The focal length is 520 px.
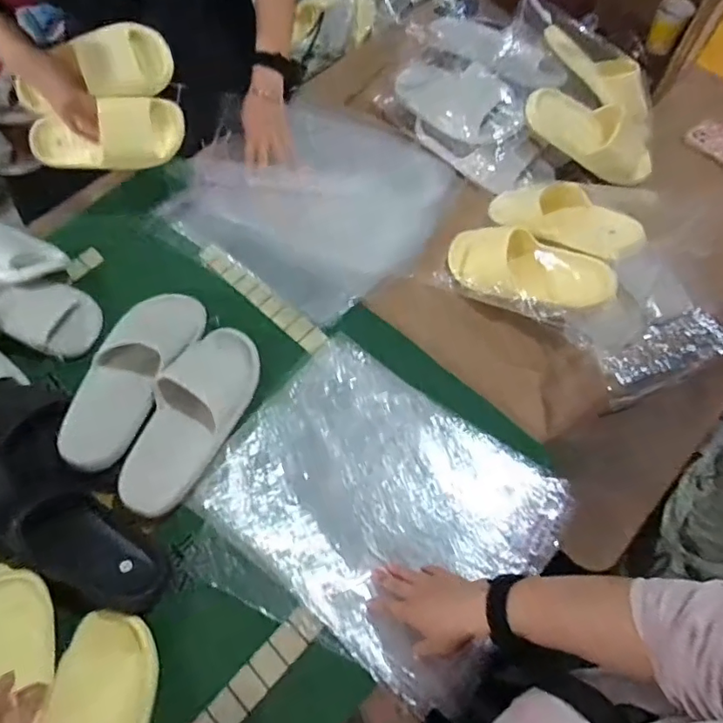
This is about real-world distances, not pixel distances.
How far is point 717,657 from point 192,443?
0.581 meters

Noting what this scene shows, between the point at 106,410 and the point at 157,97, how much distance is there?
1.557 feet

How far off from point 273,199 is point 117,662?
26.75 inches

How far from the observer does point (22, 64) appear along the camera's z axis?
74.2cm

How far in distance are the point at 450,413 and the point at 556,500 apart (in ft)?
0.556

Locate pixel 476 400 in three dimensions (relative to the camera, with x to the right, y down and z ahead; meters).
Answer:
(0.158, 0.053, 0.713)

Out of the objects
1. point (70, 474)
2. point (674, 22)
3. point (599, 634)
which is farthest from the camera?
point (674, 22)

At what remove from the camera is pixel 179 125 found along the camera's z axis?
2.652 ft

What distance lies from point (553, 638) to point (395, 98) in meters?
0.867

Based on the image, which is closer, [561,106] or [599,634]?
[599,634]

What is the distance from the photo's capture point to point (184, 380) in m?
0.699

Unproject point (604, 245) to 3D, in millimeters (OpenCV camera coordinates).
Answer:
(353, -169, 746)

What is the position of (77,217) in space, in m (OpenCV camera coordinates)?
(-0.489, -0.249, 0.908)

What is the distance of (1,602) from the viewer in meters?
0.571

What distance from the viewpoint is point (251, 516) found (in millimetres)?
661

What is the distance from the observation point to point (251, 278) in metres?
0.819

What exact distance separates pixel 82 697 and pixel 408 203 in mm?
812

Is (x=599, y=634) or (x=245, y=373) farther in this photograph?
(x=245, y=373)

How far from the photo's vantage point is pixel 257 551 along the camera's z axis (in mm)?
644

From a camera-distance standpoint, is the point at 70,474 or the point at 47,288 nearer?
the point at 70,474

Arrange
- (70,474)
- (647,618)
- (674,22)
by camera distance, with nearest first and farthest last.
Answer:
1. (647,618)
2. (70,474)
3. (674,22)

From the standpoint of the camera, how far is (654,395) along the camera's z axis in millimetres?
749

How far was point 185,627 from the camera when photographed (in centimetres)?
62.8
